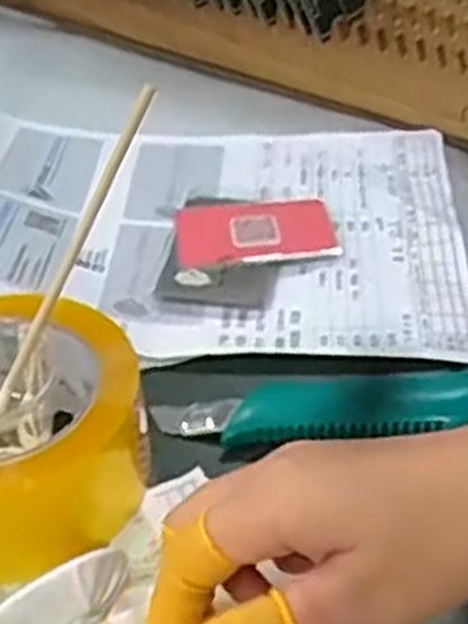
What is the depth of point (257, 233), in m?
0.538
